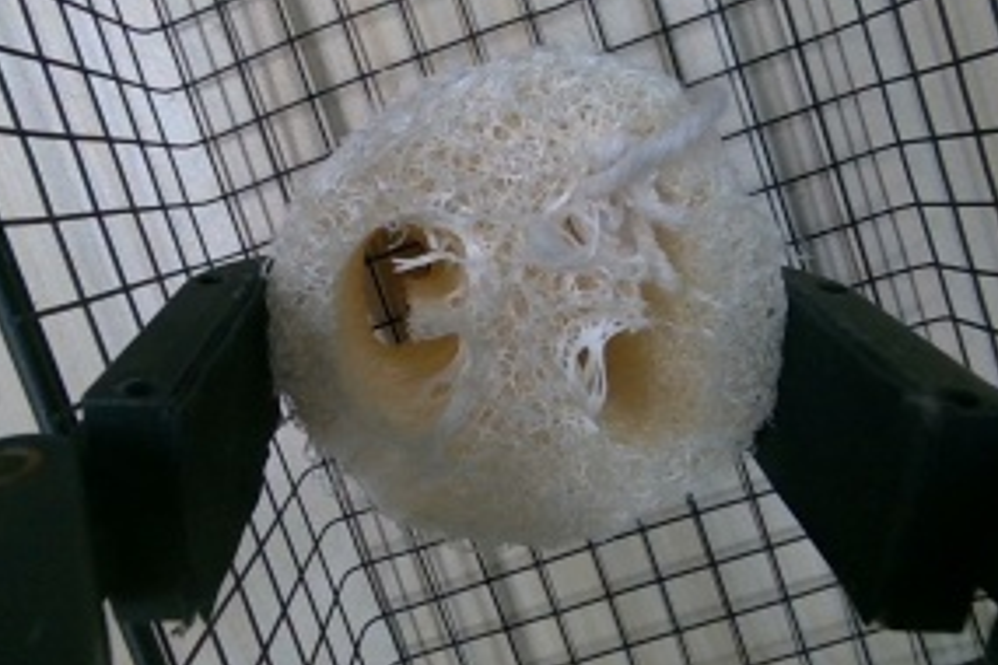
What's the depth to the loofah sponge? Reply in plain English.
The camera sees the loofah sponge at a depth of 73 mm.
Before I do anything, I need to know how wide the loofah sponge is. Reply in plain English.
The breadth of the loofah sponge is about 53 mm.
